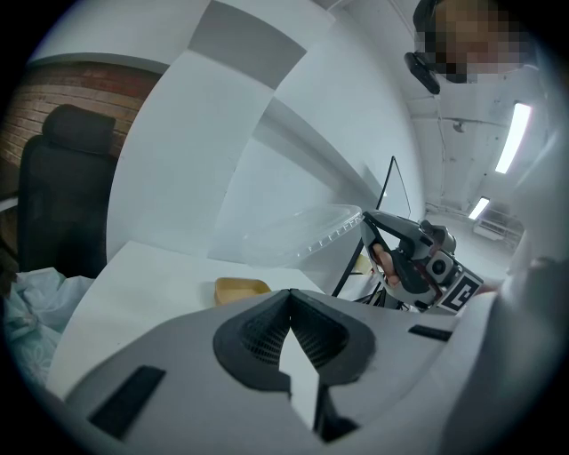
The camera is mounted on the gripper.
I need the actual distance from the spot at (276, 174) to the spot at (408, 237), not the on-screen one.
=> 66.8 cm
Camera-to-spot at (356, 120) range?
=> 66.9 cm
Which of these is closer to the viewer: the spot at (246, 160) or the spot at (196, 122)?
=> the spot at (196, 122)
How far is it from the spot at (284, 143) over to the spot at (196, 122)?
=> 45.9 cm
What is the distance between the camera and the spot at (408, 237)?
=> 14.3 cm
Range to the spot at (276, 174)?
=> 70.0 cm
